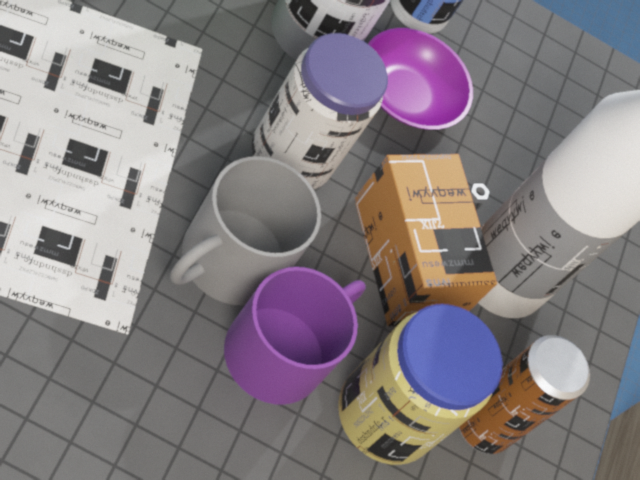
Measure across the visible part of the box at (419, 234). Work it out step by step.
Physical span ≈ 10.0 cm
Edges: (368, 248), (477, 220)
Span in the image = √((477 - 368)² + (248 - 220)²) = 113 px
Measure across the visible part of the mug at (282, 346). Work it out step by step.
Physical span ≈ 11.2 cm
Edges: (249, 394), (331, 280)
Span in the image = √((331 - 249)² + (394 - 280)²) = 140 px
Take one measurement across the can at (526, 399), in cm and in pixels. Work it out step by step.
Physical span ≈ 5.1 cm
Edges: (503, 369), (542, 421)
Span in the image = √((542 - 503)² + (421 - 369)²) = 65 px
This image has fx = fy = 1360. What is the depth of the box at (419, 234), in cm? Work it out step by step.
Distance = focal length × physical span / span in the image = 1360 × 10.0 / 113 = 120.4 cm
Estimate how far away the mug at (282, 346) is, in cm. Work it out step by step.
Distance = focal length × physical span / span in the image = 1360 × 11.2 / 140 = 108.8 cm
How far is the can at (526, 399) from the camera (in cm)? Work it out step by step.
Distance = focal length × physical span / span in the image = 1360 × 5.1 / 65 = 106.7 cm
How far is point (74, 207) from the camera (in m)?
1.109
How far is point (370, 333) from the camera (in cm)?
115.3
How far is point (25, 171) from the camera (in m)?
1.108
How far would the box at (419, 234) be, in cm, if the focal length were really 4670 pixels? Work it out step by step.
Distance = focal length × physical span / span in the image = 4670 × 10.0 / 113 = 413.3 cm
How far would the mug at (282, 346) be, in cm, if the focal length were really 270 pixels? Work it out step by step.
Distance = focal length × physical span / span in the image = 270 × 11.2 / 140 = 21.6 cm
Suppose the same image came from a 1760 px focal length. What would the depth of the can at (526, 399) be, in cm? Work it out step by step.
Distance = focal length × physical span / span in the image = 1760 × 5.1 / 65 = 138.1 cm
